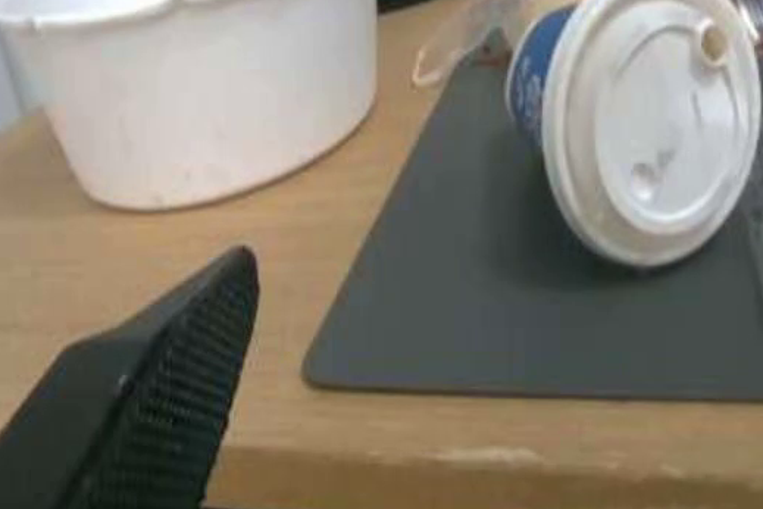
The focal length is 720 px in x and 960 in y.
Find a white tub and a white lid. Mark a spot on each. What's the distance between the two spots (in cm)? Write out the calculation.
White tub: at (197, 52), depth ~ 35.7 cm
White lid: at (653, 74), depth ~ 26.3 cm
Offset across the image ~ 20.7 cm
Depth offset = 35.7 - 26.3 = 9.4 cm
Total distance = sqrt(offset across the image**2 + depth offset**2) = sqrt(20.7**2 + 9.4**2) = 22.7 cm
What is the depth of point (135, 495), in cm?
8.1
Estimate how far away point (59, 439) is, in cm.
7.5
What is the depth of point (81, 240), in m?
0.393
